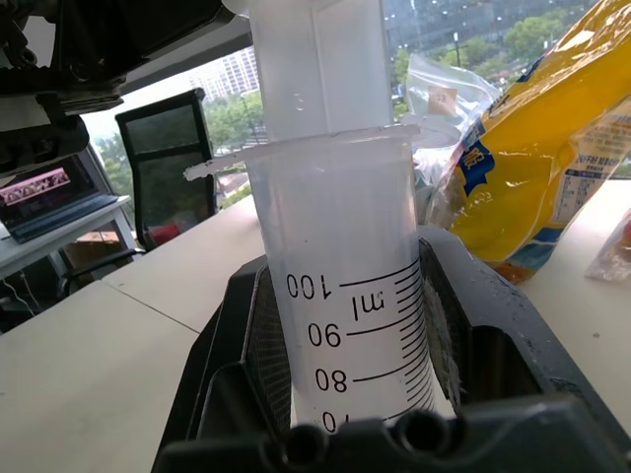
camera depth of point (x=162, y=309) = 0.41 metres
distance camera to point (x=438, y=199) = 0.32 metres
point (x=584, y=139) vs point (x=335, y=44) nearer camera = point (x=335, y=44)
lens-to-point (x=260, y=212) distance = 0.08 metres
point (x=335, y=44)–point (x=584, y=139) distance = 0.23 metres
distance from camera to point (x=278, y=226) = 0.08 metres
